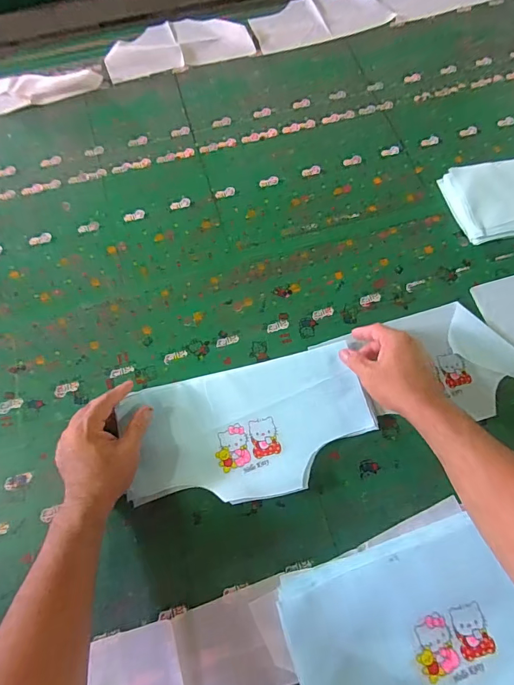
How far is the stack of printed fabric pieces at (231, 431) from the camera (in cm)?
51.0
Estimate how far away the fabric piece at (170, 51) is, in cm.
76.6
